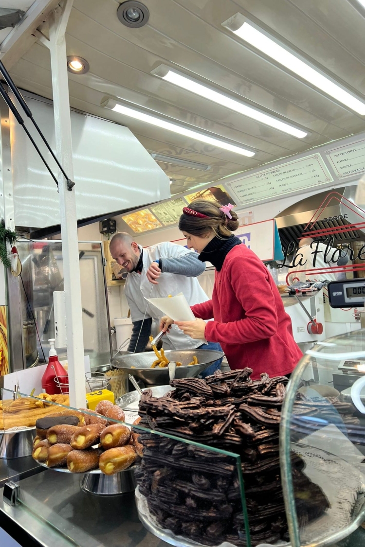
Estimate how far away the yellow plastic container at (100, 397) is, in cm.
150.6
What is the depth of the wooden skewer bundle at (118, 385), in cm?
200.4
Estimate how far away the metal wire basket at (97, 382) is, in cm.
170.0
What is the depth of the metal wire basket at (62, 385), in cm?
175.1
